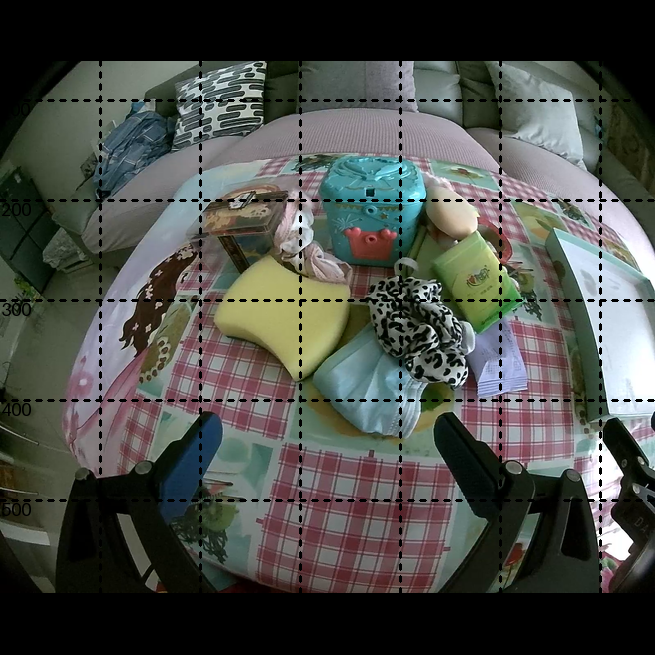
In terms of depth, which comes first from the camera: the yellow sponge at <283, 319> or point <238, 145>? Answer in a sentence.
Weighing the yellow sponge at <283, 319> against point <238, 145> for camera distance, the nearer is the yellow sponge at <283, 319>.

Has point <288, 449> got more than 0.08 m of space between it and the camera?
Yes

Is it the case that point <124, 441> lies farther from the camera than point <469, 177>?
No

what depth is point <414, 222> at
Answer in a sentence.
Point <414, 222> appears at a camera distance of 0.171 m.

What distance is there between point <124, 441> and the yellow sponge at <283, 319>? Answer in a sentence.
The distance separating point <124, 441> and the yellow sponge at <283, 319> is roughly 0.207 m.

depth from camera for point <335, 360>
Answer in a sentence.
Seen from the camera, point <335, 360> lies at a depth of 0.172 m.

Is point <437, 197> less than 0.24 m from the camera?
Yes

